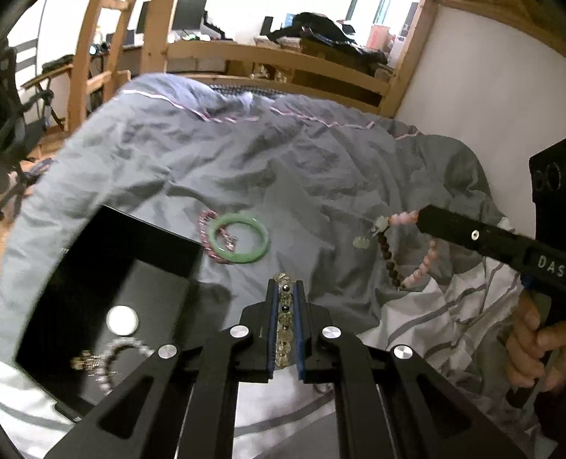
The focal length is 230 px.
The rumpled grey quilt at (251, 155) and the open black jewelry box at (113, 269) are 287 millimeters apart.
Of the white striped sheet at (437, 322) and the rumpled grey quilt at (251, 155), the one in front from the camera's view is the white striped sheet.
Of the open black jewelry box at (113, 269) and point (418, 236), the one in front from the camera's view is the open black jewelry box at (113, 269).
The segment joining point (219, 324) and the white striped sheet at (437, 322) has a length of 249 millimeters.
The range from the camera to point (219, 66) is 1469 millimeters.
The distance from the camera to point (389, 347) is 202 millimeters.
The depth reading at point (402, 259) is 307 millimeters.
